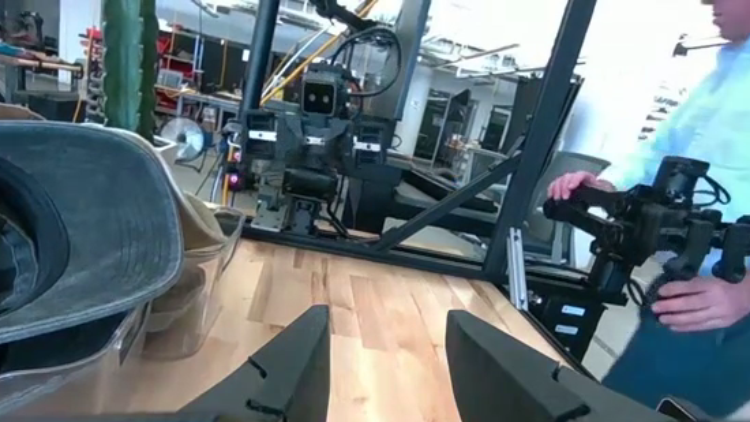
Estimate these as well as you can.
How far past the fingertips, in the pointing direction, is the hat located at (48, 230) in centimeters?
13.8 centimetres or so.

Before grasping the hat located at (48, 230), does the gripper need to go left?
yes

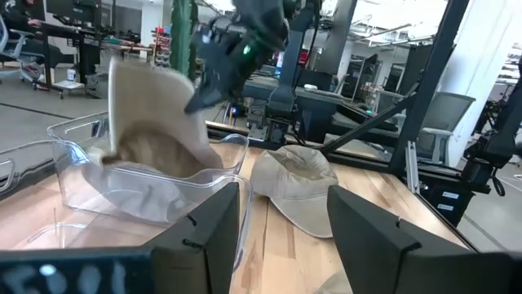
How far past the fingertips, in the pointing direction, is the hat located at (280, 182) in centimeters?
24.2 centimetres or so.

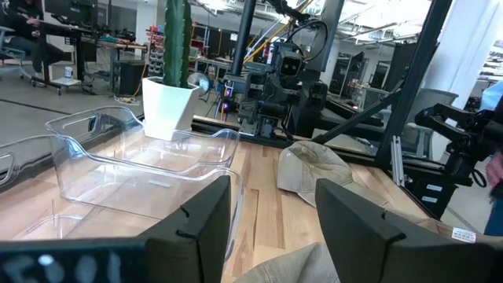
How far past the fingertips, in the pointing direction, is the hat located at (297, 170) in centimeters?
26.8 centimetres or so.

